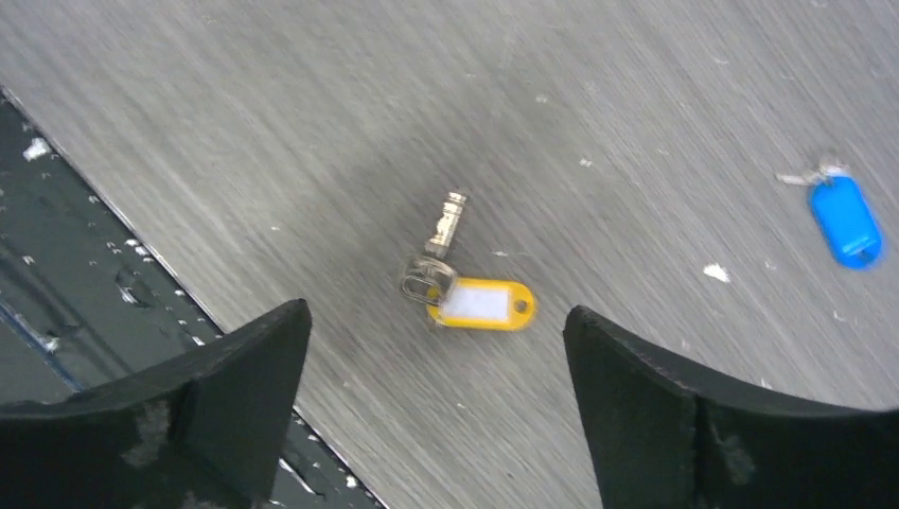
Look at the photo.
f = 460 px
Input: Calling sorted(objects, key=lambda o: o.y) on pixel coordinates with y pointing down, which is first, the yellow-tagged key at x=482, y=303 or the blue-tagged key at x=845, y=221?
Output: The blue-tagged key.
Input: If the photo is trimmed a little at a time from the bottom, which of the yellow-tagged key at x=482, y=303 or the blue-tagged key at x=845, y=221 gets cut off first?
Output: The yellow-tagged key.
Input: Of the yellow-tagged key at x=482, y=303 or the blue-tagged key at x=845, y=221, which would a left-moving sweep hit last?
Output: The yellow-tagged key.
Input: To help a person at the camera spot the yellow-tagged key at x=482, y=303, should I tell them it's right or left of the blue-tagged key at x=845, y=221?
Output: Left.
